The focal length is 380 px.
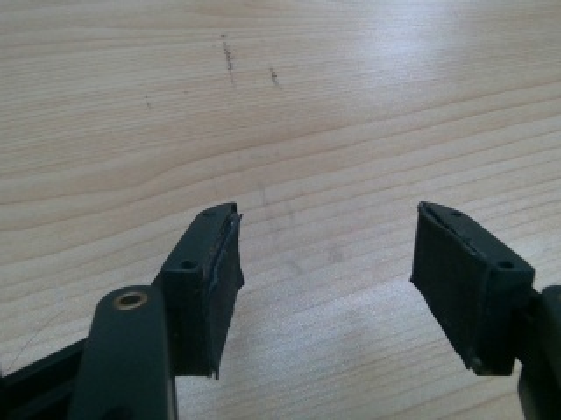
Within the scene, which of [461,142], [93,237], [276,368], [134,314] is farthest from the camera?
[461,142]

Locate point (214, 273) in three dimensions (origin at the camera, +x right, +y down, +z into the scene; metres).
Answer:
(-0.013, 0.013, 0.078)

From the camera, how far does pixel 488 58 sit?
206 millimetres

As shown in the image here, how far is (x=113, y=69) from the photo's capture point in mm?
196

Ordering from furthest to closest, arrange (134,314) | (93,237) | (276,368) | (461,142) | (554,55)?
(554,55)
(461,142)
(93,237)
(276,368)
(134,314)

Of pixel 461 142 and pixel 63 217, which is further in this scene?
pixel 461 142

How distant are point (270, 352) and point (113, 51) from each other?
174 mm

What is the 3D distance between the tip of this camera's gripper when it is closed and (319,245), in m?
0.037

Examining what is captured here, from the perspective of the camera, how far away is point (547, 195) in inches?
6.42

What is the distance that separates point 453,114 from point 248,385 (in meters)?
0.154

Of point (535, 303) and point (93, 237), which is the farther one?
point (93, 237)

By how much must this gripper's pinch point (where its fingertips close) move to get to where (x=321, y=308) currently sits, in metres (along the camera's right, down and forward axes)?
(0.003, 0.028, 0.024)

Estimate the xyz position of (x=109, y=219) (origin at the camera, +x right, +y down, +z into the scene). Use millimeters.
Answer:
(-69, 4, 154)

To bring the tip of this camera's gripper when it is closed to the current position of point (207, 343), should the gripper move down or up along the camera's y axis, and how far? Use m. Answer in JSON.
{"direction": "down", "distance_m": 0.018}

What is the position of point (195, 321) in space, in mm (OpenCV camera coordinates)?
(-16, 21, 72)

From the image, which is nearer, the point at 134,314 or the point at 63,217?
the point at 134,314

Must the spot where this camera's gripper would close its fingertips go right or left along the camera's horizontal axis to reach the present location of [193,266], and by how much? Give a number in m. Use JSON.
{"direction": "left", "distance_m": 0.028}

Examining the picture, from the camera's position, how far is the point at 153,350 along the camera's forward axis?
56 mm

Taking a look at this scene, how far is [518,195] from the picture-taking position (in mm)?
163

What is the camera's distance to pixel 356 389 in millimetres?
124

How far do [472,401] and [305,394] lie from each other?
0.179 feet

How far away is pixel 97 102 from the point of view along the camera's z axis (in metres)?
0.184

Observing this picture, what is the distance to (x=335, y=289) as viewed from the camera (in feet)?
0.461

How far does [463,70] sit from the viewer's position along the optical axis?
0.201 m

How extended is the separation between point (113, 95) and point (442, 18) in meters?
0.191

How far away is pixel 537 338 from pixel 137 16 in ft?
0.781

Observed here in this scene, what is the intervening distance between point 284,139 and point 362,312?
0.277 feet
